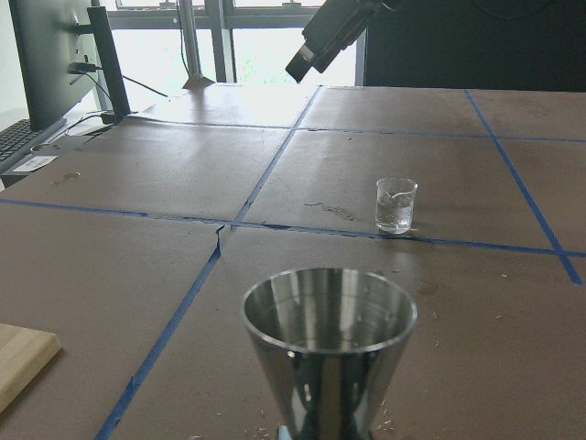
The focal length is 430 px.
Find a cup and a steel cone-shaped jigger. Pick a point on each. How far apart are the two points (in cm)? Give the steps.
Cup: pixel (396, 192), depth ≈ 55.2 cm
Steel cone-shaped jigger: pixel (322, 382), depth ≈ 17.0 cm
Difference in the image plane ≈ 15.9 cm
Depth difference = 55.2 - 17.0 = 38.2 cm
Distance = √(difference in the image plane² + depth difference²) = √(15.9² + 38.2²) = 41.4 cm
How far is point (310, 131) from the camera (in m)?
0.892
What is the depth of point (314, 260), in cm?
49.7
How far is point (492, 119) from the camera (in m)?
0.930
